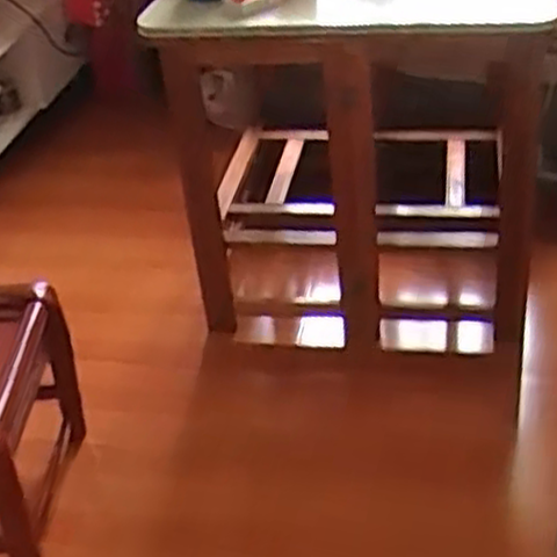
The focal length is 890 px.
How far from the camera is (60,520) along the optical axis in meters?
1.43

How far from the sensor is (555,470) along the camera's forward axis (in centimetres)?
145.4

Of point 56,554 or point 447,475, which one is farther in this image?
point 447,475

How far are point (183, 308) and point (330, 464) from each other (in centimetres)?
44.0

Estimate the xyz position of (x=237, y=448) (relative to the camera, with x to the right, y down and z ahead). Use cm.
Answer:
(-7.3, 30.1, 158.3)

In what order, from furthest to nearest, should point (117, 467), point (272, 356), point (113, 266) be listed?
1. point (113, 266)
2. point (272, 356)
3. point (117, 467)

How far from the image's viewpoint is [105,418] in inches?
64.19

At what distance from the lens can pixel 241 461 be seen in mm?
1562

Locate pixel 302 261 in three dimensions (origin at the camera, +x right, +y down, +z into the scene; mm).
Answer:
(46, -32, 1699)

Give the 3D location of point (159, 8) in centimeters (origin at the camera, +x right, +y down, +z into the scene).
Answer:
(-18.9, -43.0, 140.9)

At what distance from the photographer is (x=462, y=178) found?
1.95 meters

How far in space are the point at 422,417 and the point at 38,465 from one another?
67.0cm

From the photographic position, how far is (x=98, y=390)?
1.67m

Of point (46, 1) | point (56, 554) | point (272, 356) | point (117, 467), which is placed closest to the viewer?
point (56, 554)

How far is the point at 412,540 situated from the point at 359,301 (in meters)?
0.50

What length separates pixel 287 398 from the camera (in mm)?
1652

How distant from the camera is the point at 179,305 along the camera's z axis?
1778mm

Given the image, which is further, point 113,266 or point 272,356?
point 113,266

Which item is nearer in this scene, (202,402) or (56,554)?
(56,554)

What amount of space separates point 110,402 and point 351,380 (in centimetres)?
44.7

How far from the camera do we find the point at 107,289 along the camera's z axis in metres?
1.86

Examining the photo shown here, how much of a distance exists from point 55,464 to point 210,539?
29.7 centimetres

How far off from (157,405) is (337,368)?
13.49 inches
